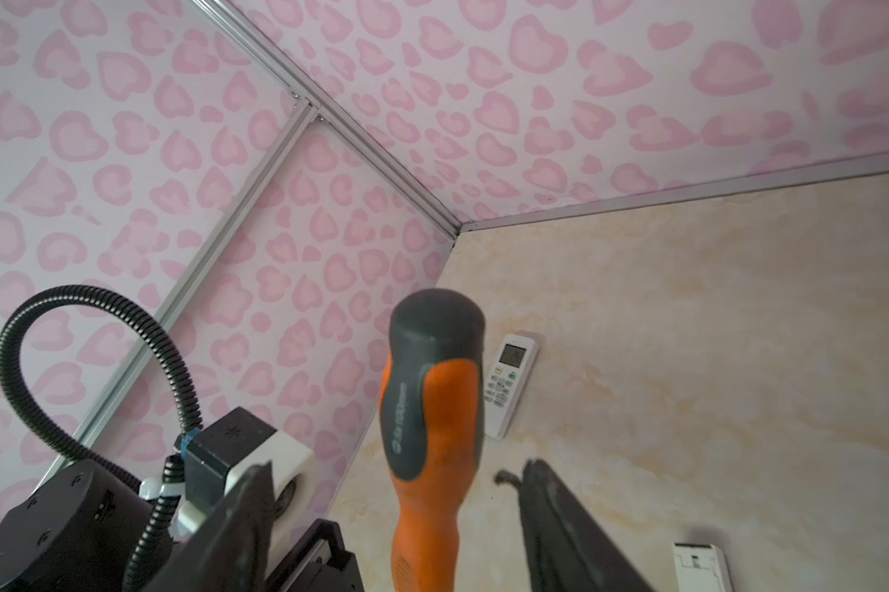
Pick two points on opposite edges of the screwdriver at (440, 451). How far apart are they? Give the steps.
Actual size ≈ 2.5 cm
Opposite edges: (385, 451), (480, 452)
Size in the image = √((480 − 385)² + (452 − 451)²) = 95 px
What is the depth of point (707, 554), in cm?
30.1
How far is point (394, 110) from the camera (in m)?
0.709
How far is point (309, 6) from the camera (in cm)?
61.5
